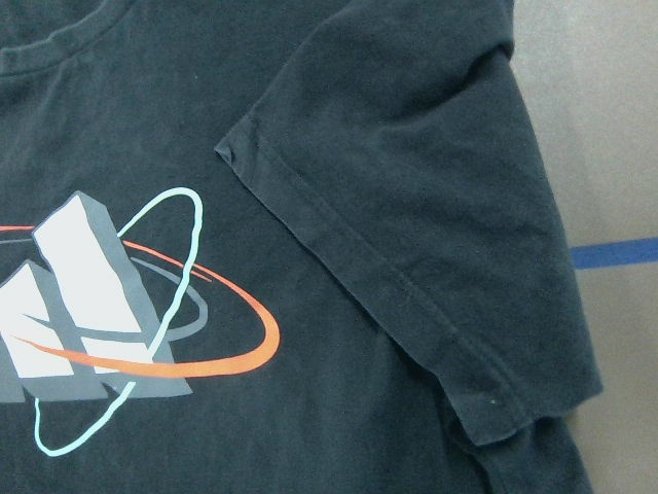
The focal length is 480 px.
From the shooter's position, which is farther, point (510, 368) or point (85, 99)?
point (85, 99)

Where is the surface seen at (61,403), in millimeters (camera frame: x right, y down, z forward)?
(-147, 86, 258)

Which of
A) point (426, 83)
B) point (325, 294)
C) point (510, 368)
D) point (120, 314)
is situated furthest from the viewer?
point (120, 314)

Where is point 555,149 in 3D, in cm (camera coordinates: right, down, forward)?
(9.9, -4.2, 20.9)

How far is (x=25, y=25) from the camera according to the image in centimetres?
28.3

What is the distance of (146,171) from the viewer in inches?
10.00

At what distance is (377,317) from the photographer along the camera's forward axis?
0.688 feet

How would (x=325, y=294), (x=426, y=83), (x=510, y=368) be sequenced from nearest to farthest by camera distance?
1. (x=510, y=368)
2. (x=426, y=83)
3. (x=325, y=294)

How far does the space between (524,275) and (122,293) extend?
0.199m

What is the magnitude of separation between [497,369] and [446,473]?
2.28 inches

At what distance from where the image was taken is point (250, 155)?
0.236m

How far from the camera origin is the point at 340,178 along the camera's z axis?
214mm

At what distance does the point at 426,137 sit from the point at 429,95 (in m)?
0.018

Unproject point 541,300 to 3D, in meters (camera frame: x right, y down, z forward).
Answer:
(0.081, 0.021, 0.182)

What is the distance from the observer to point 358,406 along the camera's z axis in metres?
0.213

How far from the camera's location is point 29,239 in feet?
0.890

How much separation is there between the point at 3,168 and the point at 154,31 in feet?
0.399

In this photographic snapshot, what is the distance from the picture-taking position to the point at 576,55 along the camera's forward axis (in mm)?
209

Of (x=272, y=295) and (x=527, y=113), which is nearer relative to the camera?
(x=527, y=113)

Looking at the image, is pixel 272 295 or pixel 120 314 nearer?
pixel 272 295

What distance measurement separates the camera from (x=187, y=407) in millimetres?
238

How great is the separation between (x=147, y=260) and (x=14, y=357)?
0.100 metres

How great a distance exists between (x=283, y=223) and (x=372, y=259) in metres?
0.050
